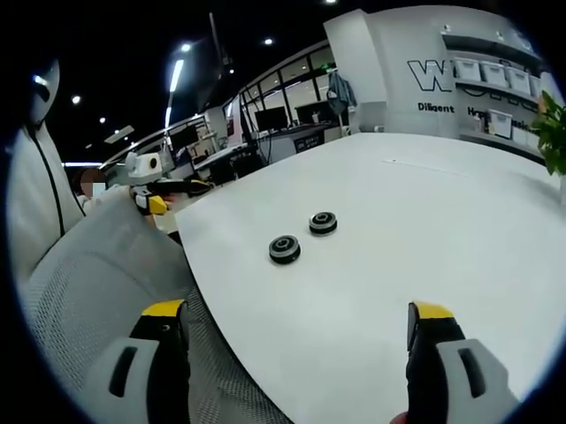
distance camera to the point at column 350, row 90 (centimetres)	207.2
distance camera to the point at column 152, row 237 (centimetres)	28.8
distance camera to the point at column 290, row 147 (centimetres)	225.0
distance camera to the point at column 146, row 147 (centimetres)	412.1
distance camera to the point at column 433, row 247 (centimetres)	19.1
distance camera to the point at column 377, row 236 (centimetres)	24.5
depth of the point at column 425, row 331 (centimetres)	6.0
